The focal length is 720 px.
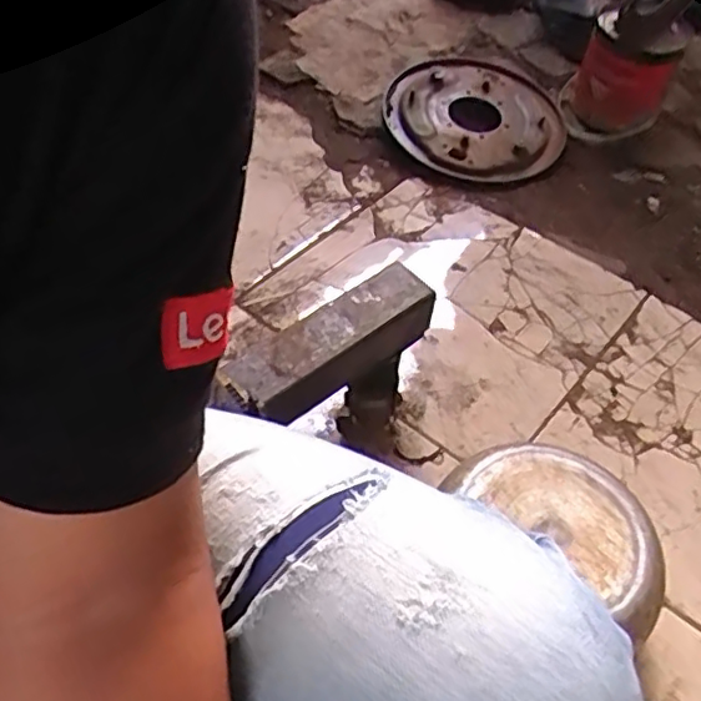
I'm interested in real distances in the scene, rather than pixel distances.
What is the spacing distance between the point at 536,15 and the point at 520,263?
0.585 m

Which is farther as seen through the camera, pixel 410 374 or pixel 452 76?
pixel 452 76

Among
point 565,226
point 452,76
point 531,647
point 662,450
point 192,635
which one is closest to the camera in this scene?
point 531,647

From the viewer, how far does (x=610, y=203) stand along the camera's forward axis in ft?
3.544

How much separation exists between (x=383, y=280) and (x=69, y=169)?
555mm

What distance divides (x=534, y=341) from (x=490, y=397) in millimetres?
115

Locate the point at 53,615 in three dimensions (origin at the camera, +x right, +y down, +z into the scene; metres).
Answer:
(-0.104, 0.093, 0.252)

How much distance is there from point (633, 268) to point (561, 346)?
19.7cm

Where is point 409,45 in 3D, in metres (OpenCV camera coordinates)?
(0.103, -0.531, 1.254)

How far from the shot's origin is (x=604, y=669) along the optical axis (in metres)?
0.250

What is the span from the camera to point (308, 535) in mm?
280

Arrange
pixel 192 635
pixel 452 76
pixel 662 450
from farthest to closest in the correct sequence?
pixel 452 76
pixel 662 450
pixel 192 635

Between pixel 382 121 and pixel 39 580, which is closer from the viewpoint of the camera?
pixel 39 580

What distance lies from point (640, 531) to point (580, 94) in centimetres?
77.1

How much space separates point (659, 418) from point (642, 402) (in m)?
0.028

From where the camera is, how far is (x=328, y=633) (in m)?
0.261

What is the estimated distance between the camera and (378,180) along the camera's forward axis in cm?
112.2

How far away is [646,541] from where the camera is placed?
623 millimetres

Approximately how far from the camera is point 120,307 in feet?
0.748

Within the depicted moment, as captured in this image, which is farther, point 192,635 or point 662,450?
point 662,450

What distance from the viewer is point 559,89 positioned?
1.187m

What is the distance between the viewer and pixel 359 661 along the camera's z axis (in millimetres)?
253

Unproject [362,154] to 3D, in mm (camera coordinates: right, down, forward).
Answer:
(19, -309, 1133)
